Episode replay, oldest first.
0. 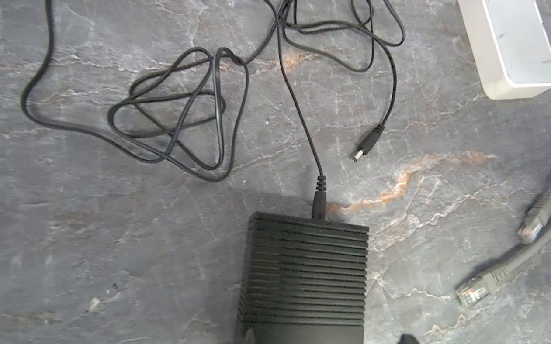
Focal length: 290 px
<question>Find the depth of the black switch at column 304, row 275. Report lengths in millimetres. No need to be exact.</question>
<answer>The depth is 152 mm.</answer>
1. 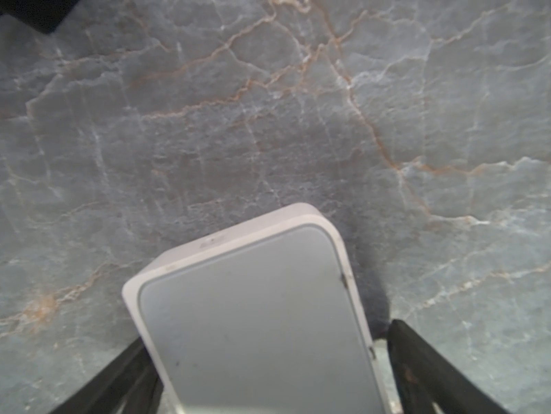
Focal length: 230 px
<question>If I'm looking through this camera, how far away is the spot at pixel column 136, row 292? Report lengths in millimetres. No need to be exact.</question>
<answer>72 mm or so.</answer>
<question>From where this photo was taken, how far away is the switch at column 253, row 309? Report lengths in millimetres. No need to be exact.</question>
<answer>About 73 mm from the camera.</answer>
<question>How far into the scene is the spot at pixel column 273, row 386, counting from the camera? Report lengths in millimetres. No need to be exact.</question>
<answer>77 mm, roughly.</answer>
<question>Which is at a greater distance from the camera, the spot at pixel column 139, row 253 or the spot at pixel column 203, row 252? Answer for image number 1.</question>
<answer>The spot at pixel column 139, row 253 is more distant.</answer>
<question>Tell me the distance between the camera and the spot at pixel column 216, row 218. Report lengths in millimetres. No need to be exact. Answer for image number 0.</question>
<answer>Somewhere near 177 mm.</answer>
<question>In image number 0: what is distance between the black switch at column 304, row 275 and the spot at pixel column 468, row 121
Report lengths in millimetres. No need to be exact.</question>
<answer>About 189 mm.</answer>
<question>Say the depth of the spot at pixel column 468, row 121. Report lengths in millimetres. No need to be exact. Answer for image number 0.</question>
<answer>Roughly 230 mm from the viewpoint.</answer>
